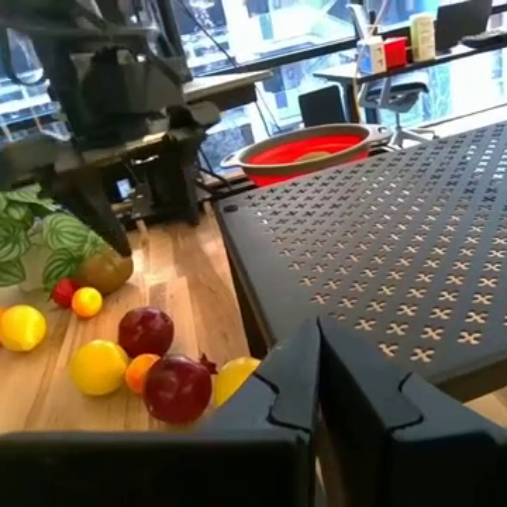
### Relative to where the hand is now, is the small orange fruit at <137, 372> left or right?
I'd say left.

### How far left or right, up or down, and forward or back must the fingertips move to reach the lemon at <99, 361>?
The fingertips need to go 15.6 cm left, 15.2 cm down and 21.6 cm forward.

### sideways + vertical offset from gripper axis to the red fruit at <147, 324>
In gripper coordinates, pointing the fingers straight at the red fruit at <147, 324> calls for a shift of 12.8 cm left and 14.1 cm down.

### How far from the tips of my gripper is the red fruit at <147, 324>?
31.8 cm away.

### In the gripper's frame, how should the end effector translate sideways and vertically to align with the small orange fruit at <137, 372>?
The sideways and vertical offset from the gripper's axis to the small orange fruit at <137, 372> is 12.3 cm left and 15.4 cm down.

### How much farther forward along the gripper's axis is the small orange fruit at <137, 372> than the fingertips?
Looks like 20.4 cm.

